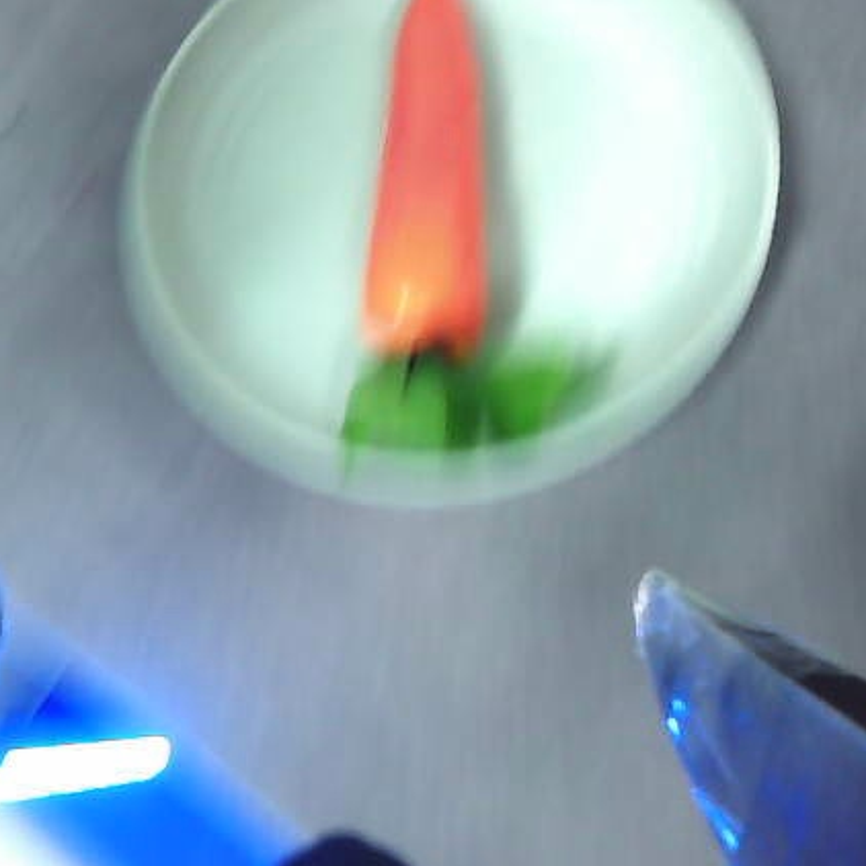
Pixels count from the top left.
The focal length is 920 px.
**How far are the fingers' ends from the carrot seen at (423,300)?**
15 centimetres

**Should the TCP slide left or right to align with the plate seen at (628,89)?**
right

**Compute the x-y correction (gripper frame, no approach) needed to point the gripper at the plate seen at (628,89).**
right: 10 centimetres; up: 6 centimetres

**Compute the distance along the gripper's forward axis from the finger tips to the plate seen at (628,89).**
20 centimetres

